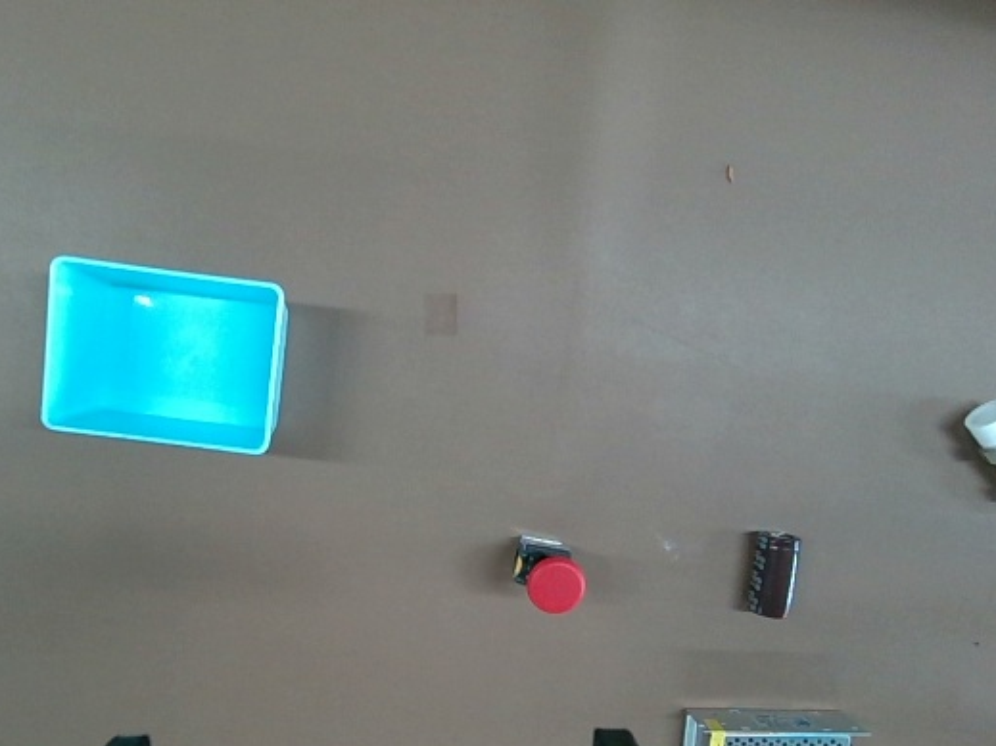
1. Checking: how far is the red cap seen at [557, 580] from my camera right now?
49.1 cm
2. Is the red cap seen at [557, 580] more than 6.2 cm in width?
no
